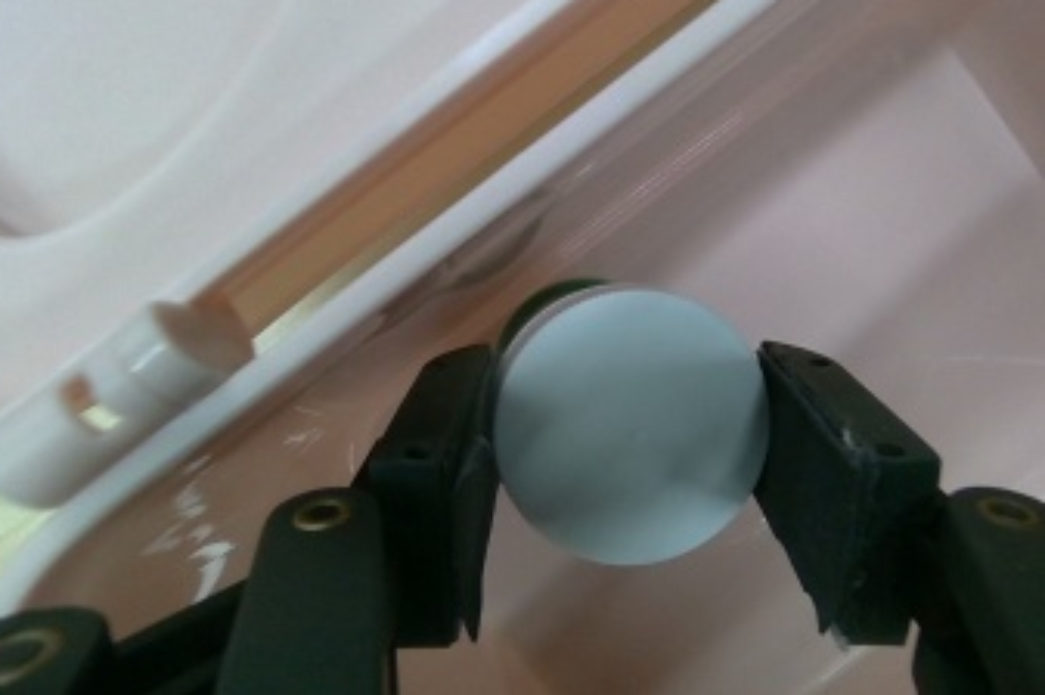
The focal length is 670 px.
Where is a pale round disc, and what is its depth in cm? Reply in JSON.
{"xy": [634, 426], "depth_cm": 9.3}
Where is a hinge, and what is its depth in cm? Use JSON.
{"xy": [103, 401], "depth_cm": 5.6}
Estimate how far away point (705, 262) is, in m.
0.188
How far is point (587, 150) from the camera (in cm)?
6.2
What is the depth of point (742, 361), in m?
0.094
